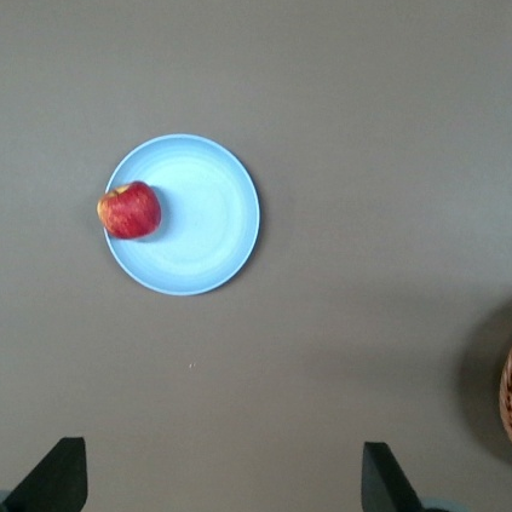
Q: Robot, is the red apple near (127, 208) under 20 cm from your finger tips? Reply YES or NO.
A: NO.
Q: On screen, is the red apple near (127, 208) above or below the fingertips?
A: Above.
